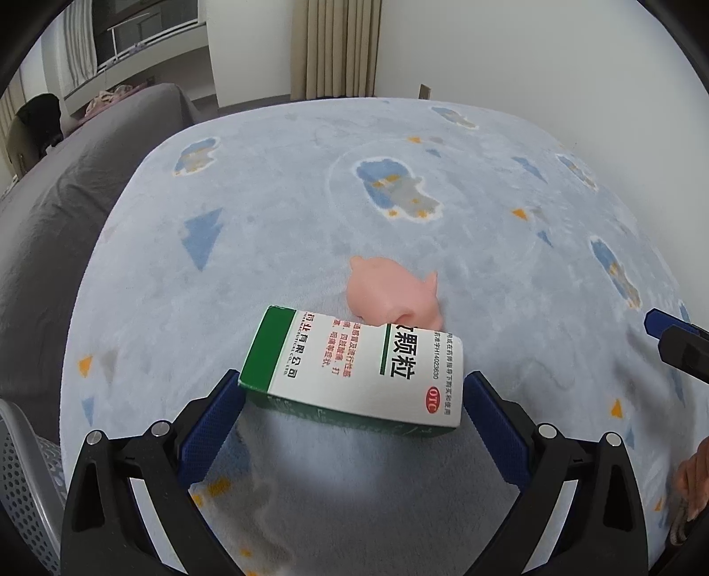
Q: Check: the point at x=482, y=235 nearer than 8 cm to camera? True or false?
A: false
Q: How do the point at x=306, y=89 and the point at x=251, y=505 compare, which is closer to the camera?
A: the point at x=251, y=505
Q: Is the camera closer to the point at x=321, y=465 than to the point at x=192, y=155? True or false?
A: true
Q: What's the distance to the box at x=354, y=367 from the camera position?
A: 9.2 cm
Q: Range to the point at x=348, y=411?
A: 8.3 cm
